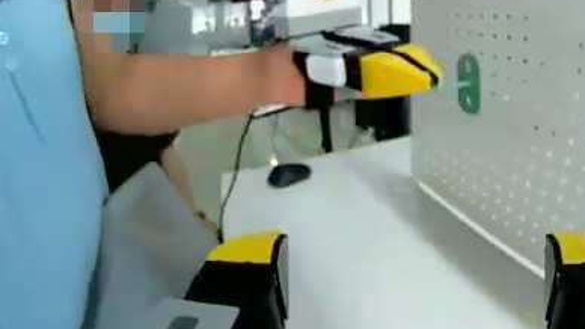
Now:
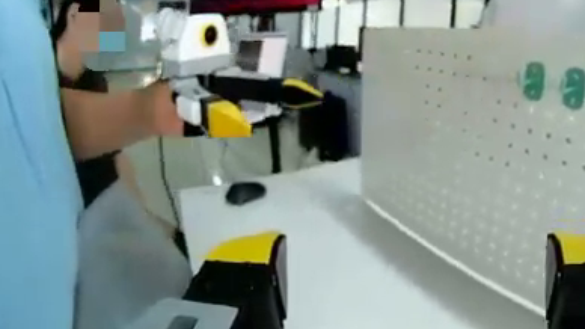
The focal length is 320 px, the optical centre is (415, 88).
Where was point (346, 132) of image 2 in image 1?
[400, 110]
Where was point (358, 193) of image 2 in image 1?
[408, 174]
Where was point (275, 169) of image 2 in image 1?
[325, 150]
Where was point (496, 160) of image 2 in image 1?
[559, 135]
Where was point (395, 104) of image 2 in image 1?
[446, 76]
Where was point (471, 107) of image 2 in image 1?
[529, 75]
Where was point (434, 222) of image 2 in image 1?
[489, 205]
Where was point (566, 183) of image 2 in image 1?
out of view
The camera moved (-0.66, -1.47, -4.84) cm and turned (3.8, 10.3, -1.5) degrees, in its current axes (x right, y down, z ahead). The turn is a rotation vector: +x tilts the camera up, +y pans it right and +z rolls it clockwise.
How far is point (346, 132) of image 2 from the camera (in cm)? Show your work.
In image 1: (400, 110)
Lens distortion: small
Corrected for the turn = (400, 110) rotated by (-3.8, -10.3, 1.5) degrees = (340, 131)
Parallax in x = 340 - 346 = -6 px, too small to triangulate
Depth by eye: about 277.2 cm
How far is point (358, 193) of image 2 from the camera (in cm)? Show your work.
In image 1: (408, 174)
Lens distortion: too large to triangulate
Depth by eye: about 69.5 cm
